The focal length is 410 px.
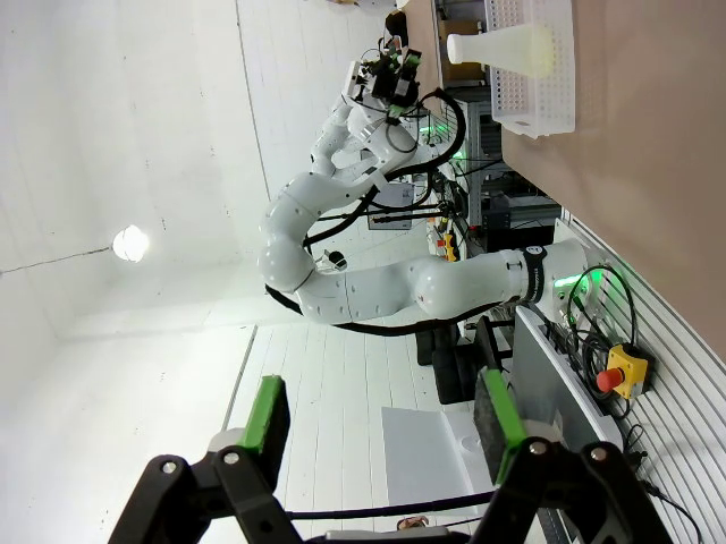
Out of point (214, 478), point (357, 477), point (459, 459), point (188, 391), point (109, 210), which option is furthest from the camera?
point (109, 210)

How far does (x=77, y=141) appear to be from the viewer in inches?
130.18

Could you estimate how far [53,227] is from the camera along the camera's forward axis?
324.9cm

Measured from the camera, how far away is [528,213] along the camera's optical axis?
6.677 ft

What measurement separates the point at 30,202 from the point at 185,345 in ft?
6.965

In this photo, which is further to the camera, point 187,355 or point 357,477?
point 187,355

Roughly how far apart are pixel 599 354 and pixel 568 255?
22.5 centimetres

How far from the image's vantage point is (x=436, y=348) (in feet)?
9.658

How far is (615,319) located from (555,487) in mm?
781

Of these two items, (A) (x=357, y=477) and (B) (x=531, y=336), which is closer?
(B) (x=531, y=336)

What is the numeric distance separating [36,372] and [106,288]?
1.397 meters

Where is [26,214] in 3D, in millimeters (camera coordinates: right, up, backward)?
(-3178, 598, -2895)

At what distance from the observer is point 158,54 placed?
303.8 cm

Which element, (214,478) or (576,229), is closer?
(214,478)

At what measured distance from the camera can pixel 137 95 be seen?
3.204 metres

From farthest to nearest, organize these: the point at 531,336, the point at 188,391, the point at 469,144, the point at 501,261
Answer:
1. the point at 188,391
2. the point at 469,144
3. the point at 531,336
4. the point at 501,261

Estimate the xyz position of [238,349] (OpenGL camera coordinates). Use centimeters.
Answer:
(-99.8, -56.9, -313.6)

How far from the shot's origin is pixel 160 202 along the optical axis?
3.794 meters

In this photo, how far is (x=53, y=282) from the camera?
327.1 centimetres

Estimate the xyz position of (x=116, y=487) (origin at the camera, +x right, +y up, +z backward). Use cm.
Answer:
(-152.9, -129.4, -197.0)

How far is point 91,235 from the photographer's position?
375.1cm

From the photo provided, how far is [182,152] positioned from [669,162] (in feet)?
13.056

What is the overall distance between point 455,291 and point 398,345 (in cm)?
250.1
